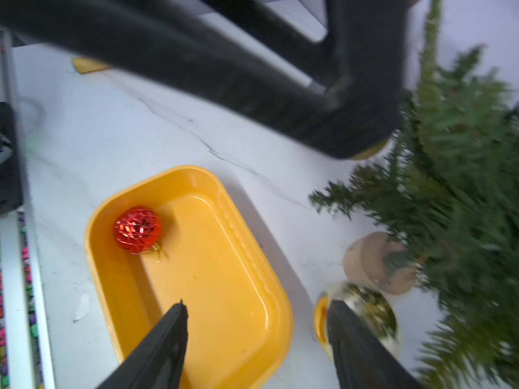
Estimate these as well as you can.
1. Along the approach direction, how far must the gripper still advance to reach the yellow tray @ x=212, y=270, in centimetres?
16.0
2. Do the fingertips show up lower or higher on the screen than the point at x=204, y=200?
lower
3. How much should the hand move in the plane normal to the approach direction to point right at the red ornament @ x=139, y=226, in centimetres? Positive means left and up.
(14.4, -6.8)
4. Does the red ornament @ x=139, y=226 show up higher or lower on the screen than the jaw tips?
higher
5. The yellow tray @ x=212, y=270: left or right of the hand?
left
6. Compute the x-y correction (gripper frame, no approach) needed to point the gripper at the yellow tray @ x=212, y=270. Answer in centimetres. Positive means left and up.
(6.1, -13.9)
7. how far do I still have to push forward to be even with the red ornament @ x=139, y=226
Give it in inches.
6.2
